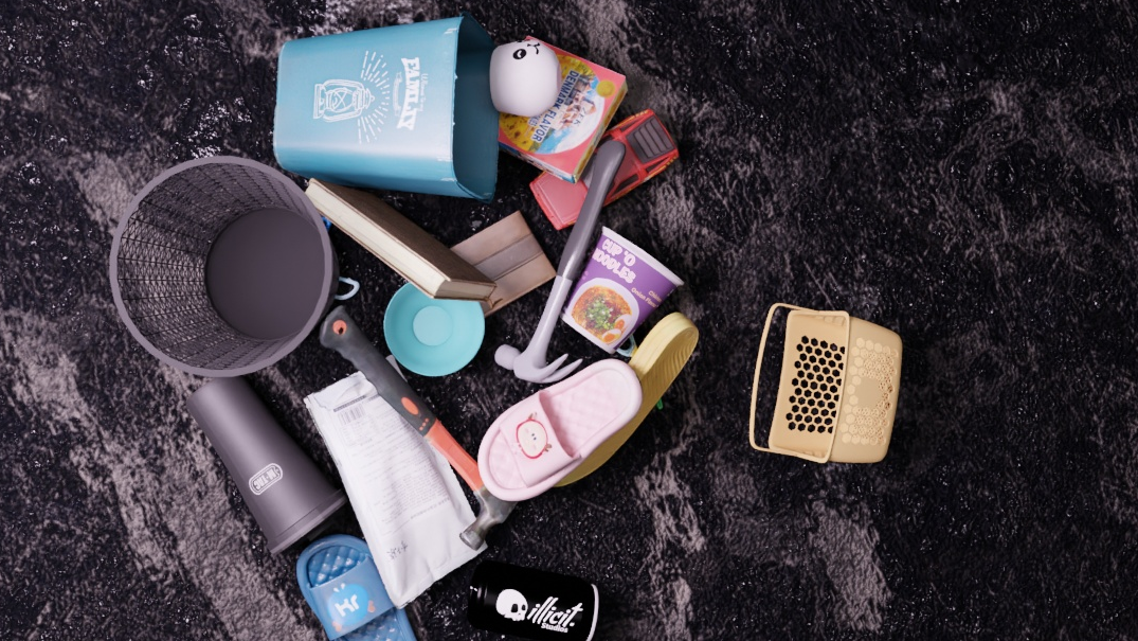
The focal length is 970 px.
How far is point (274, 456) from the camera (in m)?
1.089
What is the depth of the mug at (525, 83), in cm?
116.9
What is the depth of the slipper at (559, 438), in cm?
112.8
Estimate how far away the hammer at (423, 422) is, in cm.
115.1
